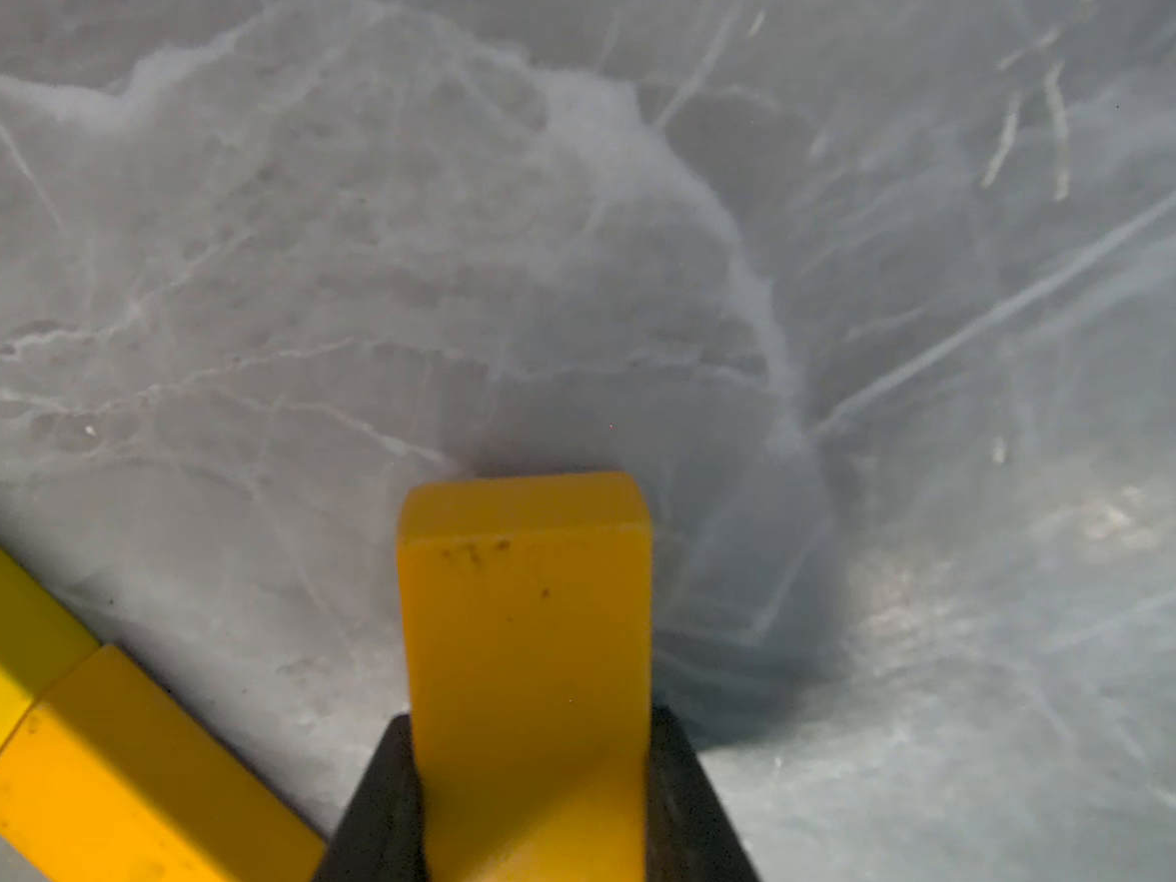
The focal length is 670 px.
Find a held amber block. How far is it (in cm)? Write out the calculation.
Location: (521, 615)
Edge pixels: (412, 732), (651, 714)
Apparent size = sqrt((651 - 412)^2 + (732 - 714)^2) = 240 px
Actual size: about 2.9 cm
Depth = focal length * actual size / apparent size = 670 * 2.9 / 240 = 8.1 cm
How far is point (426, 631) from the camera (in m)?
0.077
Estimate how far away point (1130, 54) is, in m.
0.068
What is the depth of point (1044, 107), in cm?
7.1
